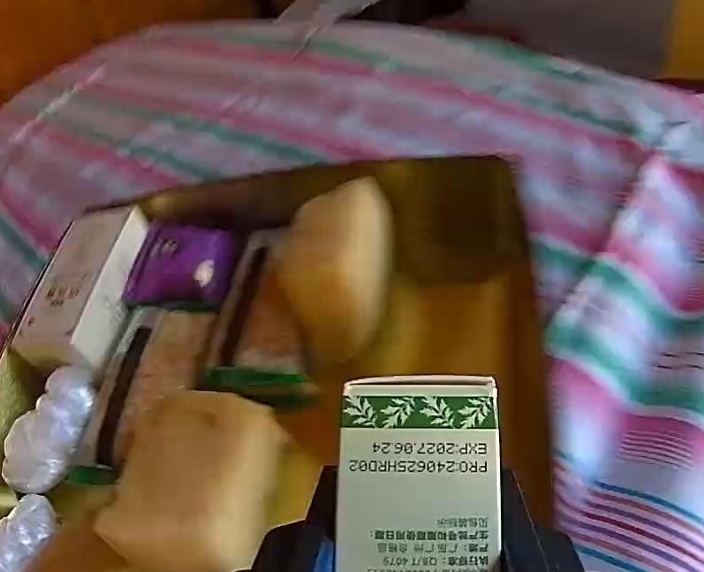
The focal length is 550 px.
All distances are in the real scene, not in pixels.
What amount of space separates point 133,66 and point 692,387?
0.68 metres

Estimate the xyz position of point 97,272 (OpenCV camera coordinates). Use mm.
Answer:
(-141, -10, 279)

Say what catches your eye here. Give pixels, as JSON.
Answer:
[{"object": "green leaf band", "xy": [420, 413]}]

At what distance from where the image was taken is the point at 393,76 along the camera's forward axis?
43.7 centimetres

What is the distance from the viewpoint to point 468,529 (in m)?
0.09

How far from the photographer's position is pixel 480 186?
10.86 inches

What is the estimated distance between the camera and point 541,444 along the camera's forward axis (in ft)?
0.55

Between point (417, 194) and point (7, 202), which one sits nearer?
point (417, 194)

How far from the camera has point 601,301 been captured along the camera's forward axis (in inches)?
9.85

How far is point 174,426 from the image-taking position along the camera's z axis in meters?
0.21

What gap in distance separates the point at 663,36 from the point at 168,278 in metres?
0.81

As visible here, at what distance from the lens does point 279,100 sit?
455 mm

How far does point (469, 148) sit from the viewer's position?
357 millimetres

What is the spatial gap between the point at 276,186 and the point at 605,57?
74.4 cm

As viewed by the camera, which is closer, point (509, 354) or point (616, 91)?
point (509, 354)

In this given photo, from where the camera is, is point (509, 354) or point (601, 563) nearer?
point (601, 563)

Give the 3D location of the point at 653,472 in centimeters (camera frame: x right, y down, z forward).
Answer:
(12.6, 7.7, 19.3)

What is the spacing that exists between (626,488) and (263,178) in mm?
242
